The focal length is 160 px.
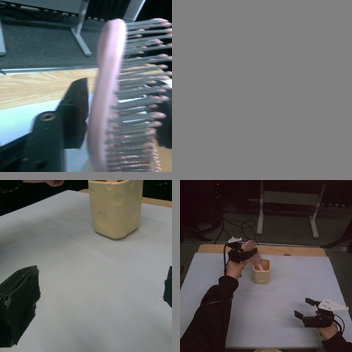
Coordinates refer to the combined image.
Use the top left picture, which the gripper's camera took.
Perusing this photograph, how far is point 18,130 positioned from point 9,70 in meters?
1.015

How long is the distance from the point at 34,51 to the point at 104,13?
1307 millimetres

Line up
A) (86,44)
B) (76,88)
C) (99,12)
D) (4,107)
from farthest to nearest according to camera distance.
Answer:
(99,12) → (86,44) → (4,107) → (76,88)

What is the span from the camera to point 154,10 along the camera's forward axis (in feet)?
3.710

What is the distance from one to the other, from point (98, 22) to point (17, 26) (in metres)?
1.114

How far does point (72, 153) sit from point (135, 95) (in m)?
0.186

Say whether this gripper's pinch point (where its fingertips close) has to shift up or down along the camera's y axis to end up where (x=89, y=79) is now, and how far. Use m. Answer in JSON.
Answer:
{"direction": "up", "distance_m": 0.025}

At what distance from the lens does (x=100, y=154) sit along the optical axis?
67 millimetres

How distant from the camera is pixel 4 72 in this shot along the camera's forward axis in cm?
111.8

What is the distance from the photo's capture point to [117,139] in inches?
2.78

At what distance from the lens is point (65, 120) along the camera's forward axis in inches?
3.13

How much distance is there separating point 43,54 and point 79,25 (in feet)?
1.790

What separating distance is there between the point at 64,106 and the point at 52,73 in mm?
299

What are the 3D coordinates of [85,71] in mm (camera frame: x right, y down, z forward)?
(0, -38, 409)

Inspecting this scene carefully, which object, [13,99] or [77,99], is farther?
[13,99]

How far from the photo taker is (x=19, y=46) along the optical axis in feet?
4.463

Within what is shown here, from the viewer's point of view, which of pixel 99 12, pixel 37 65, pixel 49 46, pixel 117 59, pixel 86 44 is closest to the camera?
pixel 117 59

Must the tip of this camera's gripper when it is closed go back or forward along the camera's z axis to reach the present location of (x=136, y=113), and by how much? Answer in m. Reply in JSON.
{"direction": "back", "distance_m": 0.039}

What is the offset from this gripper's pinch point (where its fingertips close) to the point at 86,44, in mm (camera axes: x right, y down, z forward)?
(-6, -455, 1586)

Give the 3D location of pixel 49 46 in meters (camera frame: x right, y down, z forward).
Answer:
(-0.327, -0.360, 1.476)

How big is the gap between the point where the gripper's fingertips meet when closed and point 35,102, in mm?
217

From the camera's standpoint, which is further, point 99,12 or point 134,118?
point 99,12

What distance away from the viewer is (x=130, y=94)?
72 mm

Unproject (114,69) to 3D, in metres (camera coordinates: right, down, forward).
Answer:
(0.012, -0.007, 0.066)

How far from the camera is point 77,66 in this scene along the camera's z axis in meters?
1.395

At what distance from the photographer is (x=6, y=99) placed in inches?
11.30

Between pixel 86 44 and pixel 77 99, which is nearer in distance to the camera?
pixel 77 99
